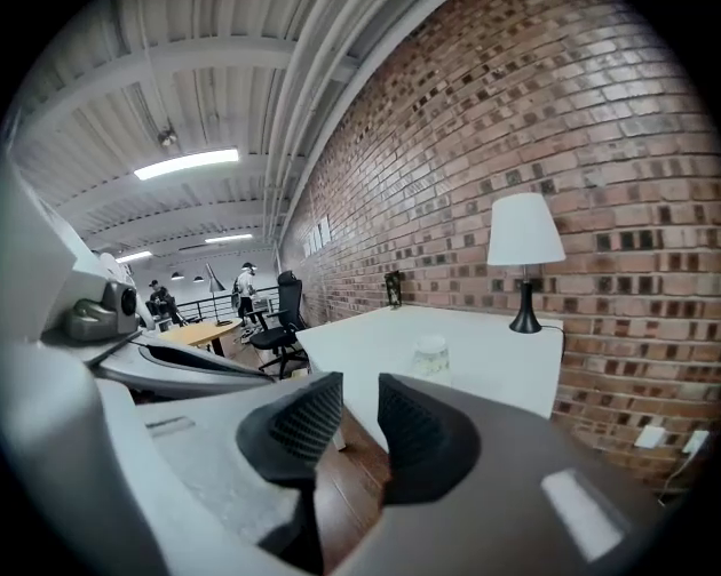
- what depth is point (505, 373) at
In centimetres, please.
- 26.2 cm
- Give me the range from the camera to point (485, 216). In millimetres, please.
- 530 mm
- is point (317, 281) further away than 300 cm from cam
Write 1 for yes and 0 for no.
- 0
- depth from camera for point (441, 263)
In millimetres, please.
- 745 mm
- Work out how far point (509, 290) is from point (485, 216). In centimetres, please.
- 28.4 cm
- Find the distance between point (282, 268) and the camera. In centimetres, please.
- 454.4 cm
